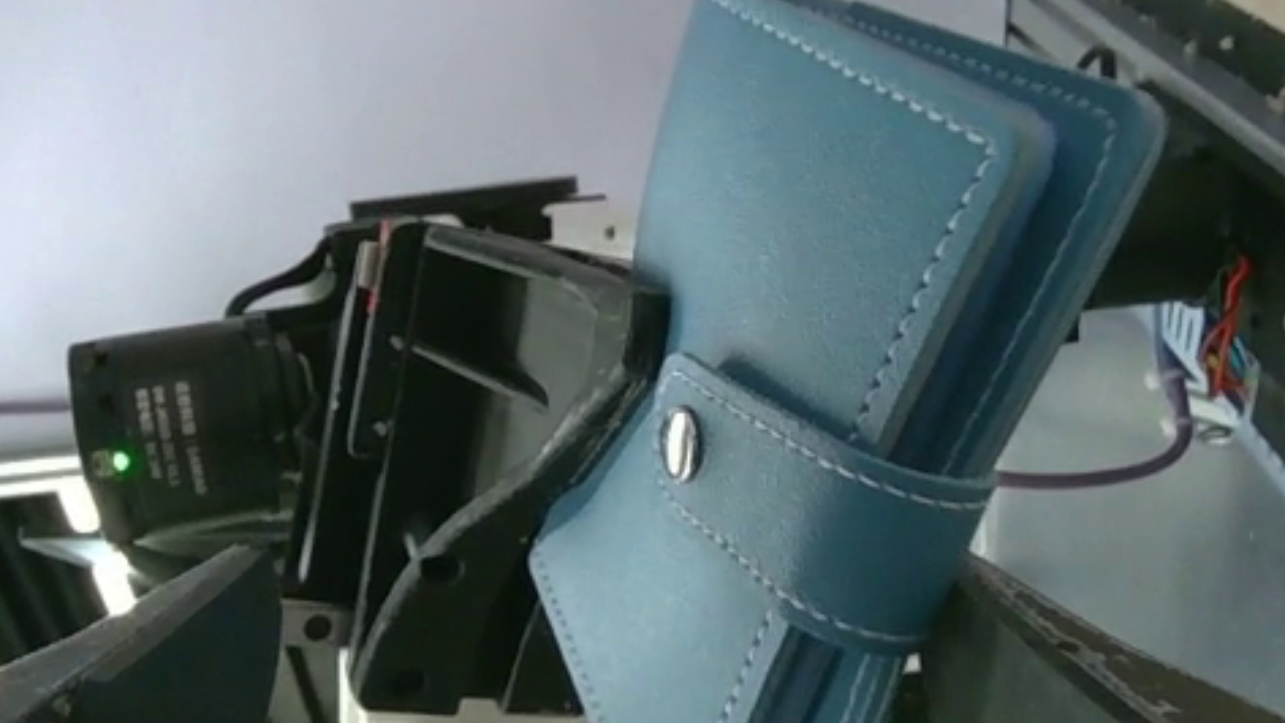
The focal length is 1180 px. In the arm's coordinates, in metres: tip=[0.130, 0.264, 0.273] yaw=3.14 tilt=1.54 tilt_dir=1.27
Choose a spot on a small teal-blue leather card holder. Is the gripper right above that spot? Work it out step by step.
Small teal-blue leather card holder: pixel (805, 362)
Going straight down, the gripper lands at: (703, 551)
Gap right in the image ≈ -0.026 m (measured parallel to the ground, though from here the point appears right of the landing spot)
Gap up in the image ≈ -0.002 m
Image right, in the arm's axes = (cos(yaw), sin(yaw)) = (cos(3.14), sin(3.14)) = (-1.000, 0.002)
Image up, in the arm's axes = (-sin(yaw), cos(yaw)) = (-0.002, -1.000)
Move = gap right × image right + gap up × image up = -0.026 × (-1.000, 0.002) + (-0.002) × (-0.002, -1.000) = (0.026, 0.002) m
New position = tip + move = (0.130, 0.264) + (0.026, 0.002) = (0.156, 0.266) m
Length of the move = √(0.026² + 0.002²) = 0.026 m
Lined up (within 0.02 m)? 0.026 ≥ 0.02, so no
